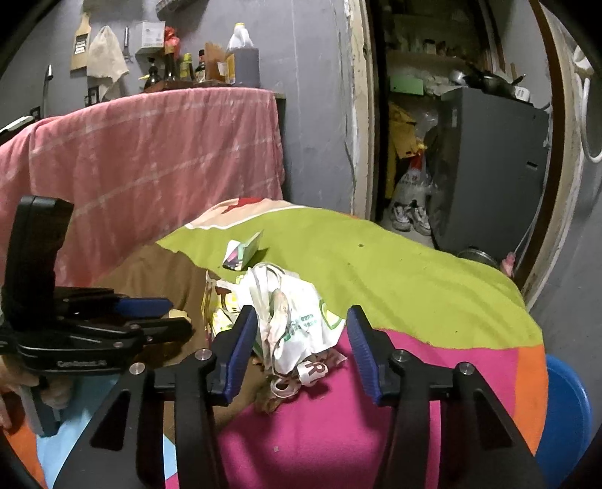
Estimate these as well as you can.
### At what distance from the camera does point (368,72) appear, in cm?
About 48.2 cm.

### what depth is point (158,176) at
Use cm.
About 32.2 cm.

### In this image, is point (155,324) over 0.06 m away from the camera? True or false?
True.

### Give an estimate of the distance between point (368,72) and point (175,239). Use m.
About 0.636 m.

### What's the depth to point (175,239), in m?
About 0.308 m.

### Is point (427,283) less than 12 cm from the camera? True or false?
False.

